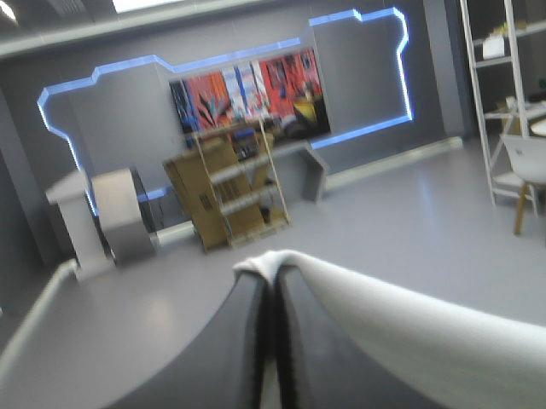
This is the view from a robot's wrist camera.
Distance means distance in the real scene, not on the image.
dist the point at [145, 111] to the point at [293, 171]?
2.12m
How much distance separates the camera from the point at [36, 65]?
5.43m
What's the depth to the point at [53, 153]?
5.65m
Checking: how far is the point at [302, 169] from my camera right now?
5.46m
I want to know how far the point at [215, 120] is from the point at [302, 169].
1.31m
From the camera, how far is the point at [293, 171]?
5.45m
Need depth of the point at [215, 120] from the camera.
5.56m
